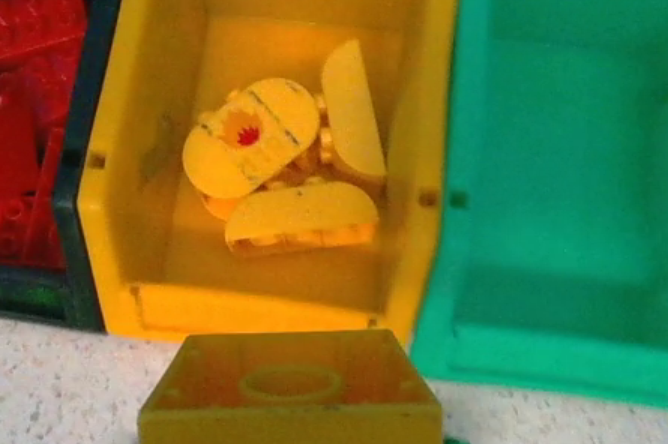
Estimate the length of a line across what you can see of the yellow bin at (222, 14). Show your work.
Actual span ≈ 12.0 cm
Edges: (95, 123), (443, 145)
Span in the image = sqrt((443 - 95)^2 + (145 - 123)^2) = 349 px
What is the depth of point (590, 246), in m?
0.266
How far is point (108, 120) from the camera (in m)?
0.205
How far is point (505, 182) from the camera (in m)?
0.272
